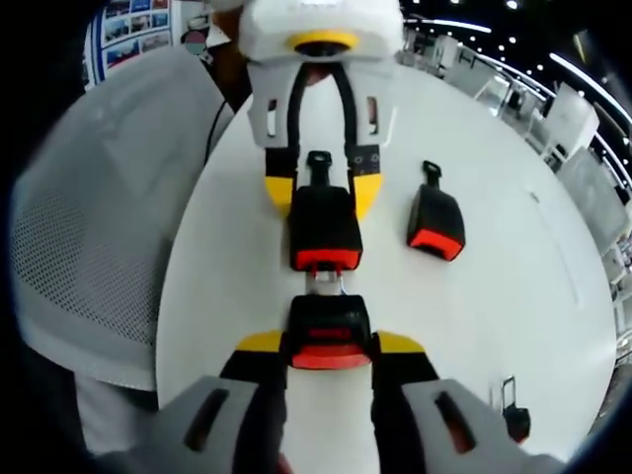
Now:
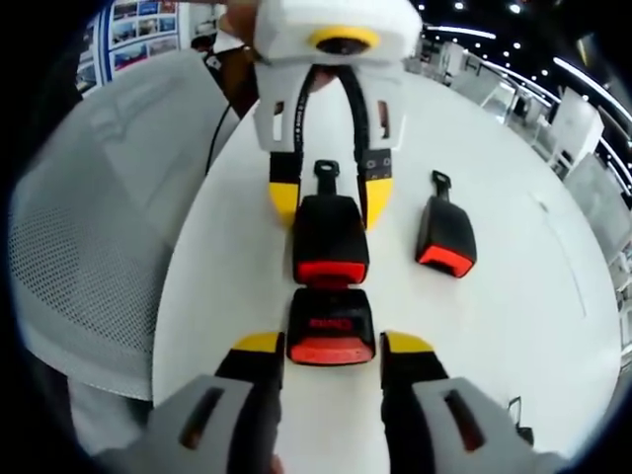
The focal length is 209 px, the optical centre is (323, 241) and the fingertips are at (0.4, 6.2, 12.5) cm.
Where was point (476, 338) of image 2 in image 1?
[466, 320]
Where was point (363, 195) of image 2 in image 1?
[352, 189]
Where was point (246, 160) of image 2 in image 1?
[242, 152]
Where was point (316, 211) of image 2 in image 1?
[310, 202]
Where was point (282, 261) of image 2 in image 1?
[280, 250]
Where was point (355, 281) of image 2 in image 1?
[349, 268]
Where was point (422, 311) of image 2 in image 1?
[413, 293]
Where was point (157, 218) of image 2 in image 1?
[156, 210]
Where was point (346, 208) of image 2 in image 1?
[339, 199]
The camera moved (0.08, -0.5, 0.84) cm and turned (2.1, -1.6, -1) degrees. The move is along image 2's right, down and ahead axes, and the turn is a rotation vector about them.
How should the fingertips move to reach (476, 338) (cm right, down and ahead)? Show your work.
Same point in image 1: (466, 320)
Lens distortion: too large to triangulate
Estimated depth ≈ 12.3 cm
Right of the camera ≈ 12.5 cm
Down from the camera ≈ 7.9 cm
From the fingertips = (right, down, depth) − fingertips = (12.5, 7.9, 12.3) − (0.4, 6.2, 12.5) = (12.1, 1.7, -0.2) cm
Between the fingers? no
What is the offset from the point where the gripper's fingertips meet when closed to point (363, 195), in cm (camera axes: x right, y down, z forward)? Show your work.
Same point in image 1: (352, 189)
Lens distortion: small
With the camera's turn undone = (352, 189) rotated by (-2.1, 1.6, 1) degrees = (359, 197)
Shift in x = 359 − 363 = -4 px, too small to triangulate
Estimated depth ≈ 14.8 cm
Right of the camera ≈ 2.9 cm
Down from the camera ≈ -3.4 cm
From the fingertips = (right, down, depth) − fingertips = (2.9, -3.4, 14.8) − (0.4, 6.2, 12.5) = (2.5, -9.6, 2.3) cm
Between the fingers? no
